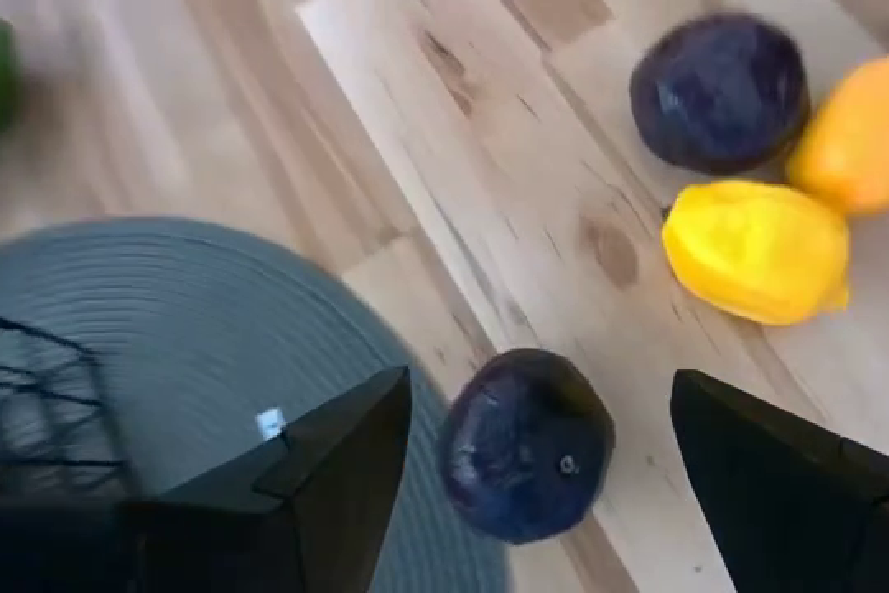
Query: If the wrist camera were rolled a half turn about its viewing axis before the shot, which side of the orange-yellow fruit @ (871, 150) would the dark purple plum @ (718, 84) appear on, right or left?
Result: Right
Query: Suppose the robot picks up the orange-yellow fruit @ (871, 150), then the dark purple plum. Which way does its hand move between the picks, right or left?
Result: Left
